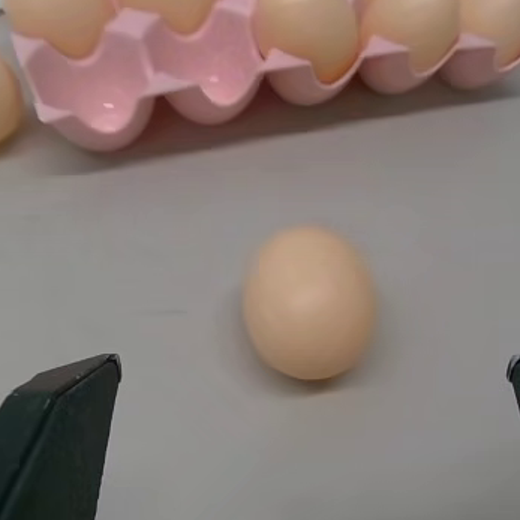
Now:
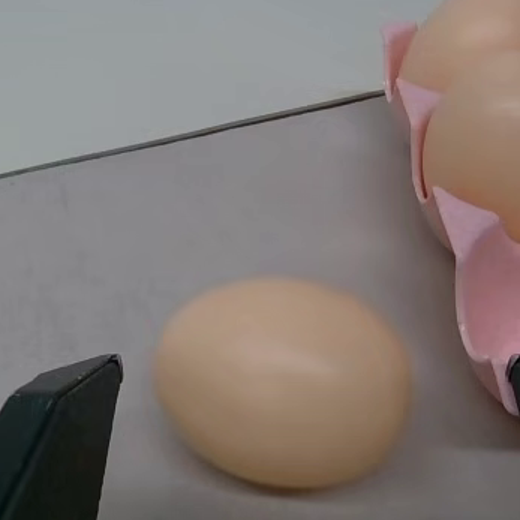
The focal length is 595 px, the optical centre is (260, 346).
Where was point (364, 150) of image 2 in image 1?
[9, 41]
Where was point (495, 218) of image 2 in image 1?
[46, 44]
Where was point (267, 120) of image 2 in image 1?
out of view
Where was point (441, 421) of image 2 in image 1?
[53, 168]
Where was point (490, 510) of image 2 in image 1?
[78, 198]
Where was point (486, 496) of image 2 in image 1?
[76, 193]
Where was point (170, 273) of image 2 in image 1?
out of view
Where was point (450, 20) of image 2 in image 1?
out of view
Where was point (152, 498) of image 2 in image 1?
out of view
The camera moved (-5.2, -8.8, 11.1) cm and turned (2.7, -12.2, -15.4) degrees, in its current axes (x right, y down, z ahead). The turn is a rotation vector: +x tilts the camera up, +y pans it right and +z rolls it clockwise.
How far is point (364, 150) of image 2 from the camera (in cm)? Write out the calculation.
Match in image 1: (9, 41)
Lens distortion: too large to triangulate
Depth ≈ 19.4 cm
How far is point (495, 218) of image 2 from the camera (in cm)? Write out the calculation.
Match in image 1: (46, 44)
Lens distortion: small
Without the rotation = (46, 44) rotated by (-2.7, 12.2, 15.4) degrees = (260, 62)
Parallax in x = 260 − 495 = -235 px
Pixels from centre = 260 − 260 = 0 px
Depth = (focal length × move right − pixels from centre × move ahead) ÷ parallax = (595 × (-5.2) − 0 × 11.1) ÷ (-235) = (-3094 − 0) ÷ (-235) = -3094 ÷ (-235) = 13.2 cm
